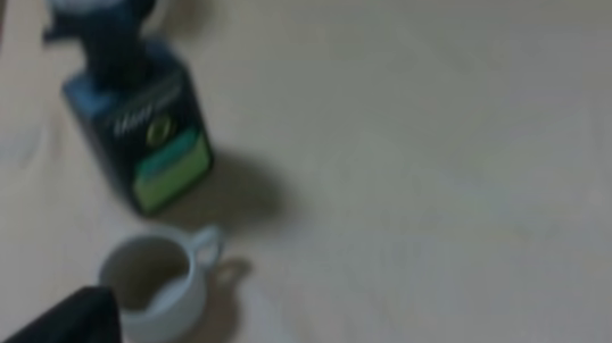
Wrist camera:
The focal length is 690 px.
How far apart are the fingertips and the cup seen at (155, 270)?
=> 0.328 m away.
